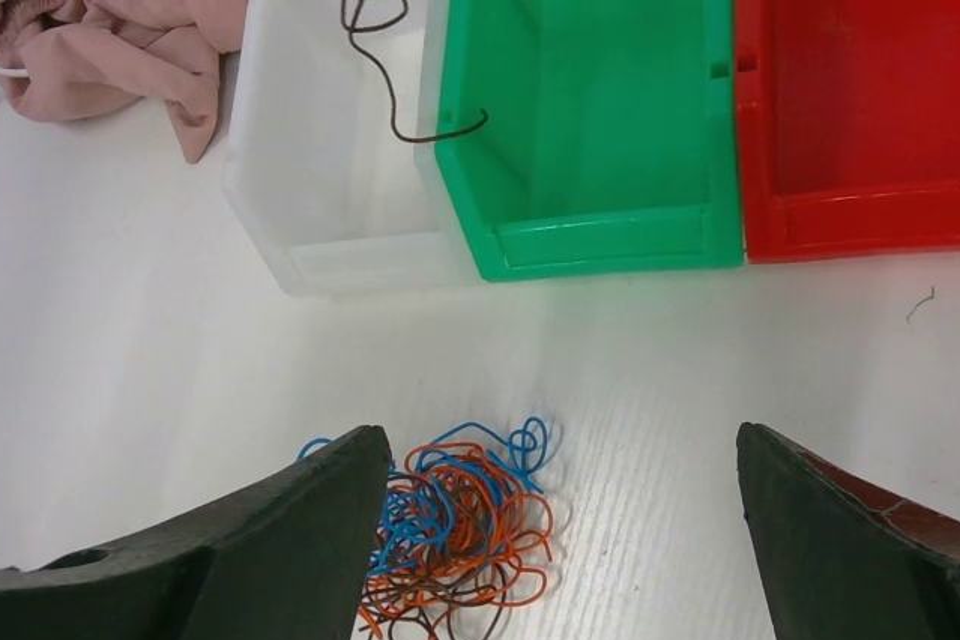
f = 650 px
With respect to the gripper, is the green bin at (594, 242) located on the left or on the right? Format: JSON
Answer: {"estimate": "right"}
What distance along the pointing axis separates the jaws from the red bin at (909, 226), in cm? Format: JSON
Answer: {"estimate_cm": 11.0}
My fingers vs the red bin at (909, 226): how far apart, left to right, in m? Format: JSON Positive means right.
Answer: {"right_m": 0.130}
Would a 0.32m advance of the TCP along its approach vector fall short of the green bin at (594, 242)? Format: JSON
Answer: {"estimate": false}
